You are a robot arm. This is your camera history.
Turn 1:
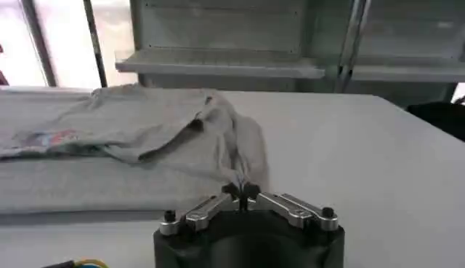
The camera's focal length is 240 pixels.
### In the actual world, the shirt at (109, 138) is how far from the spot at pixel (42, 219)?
12.4 centimeters

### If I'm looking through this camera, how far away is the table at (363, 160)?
30.7 centimeters

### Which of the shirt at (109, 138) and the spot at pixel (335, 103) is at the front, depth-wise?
the shirt at (109, 138)

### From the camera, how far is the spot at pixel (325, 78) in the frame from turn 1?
108.9 centimeters

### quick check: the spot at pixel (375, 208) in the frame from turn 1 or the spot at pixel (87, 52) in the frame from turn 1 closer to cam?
the spot at pixel (375, 208) in the frame from turn 1

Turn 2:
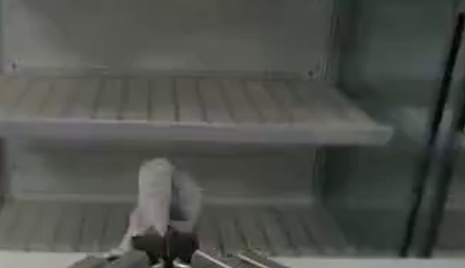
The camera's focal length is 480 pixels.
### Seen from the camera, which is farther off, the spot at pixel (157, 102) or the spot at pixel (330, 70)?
the spot at pixel (330, 70)

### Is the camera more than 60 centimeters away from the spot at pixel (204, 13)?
yes

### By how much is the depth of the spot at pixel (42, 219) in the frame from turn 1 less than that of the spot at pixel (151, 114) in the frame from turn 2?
75.7 centimeters

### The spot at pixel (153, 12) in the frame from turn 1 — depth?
125.6 centimeters

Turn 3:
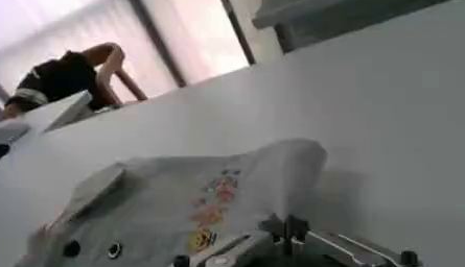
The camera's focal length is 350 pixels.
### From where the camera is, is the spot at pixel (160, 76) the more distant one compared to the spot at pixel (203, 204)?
yes

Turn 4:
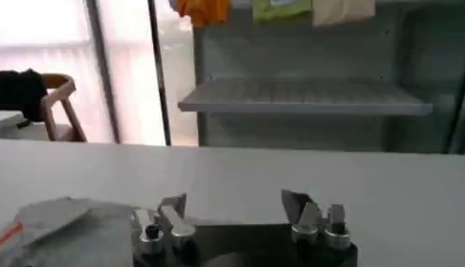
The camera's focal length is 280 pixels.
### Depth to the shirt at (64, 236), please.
28.7 centimeters

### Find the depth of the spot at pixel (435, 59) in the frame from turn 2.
89.5 centimeters

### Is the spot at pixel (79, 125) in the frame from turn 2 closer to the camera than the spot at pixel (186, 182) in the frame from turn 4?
no

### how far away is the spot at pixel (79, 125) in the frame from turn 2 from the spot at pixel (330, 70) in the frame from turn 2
71.1 centimeters

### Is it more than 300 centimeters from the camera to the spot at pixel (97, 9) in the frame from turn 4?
no

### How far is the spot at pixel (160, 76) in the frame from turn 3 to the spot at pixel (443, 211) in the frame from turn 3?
197.7 centimeters

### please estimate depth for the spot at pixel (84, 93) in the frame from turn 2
105.2 centimeters

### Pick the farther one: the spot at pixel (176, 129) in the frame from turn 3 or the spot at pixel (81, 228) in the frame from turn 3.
the spot at pixel (176, 129) in the frame from turn 3

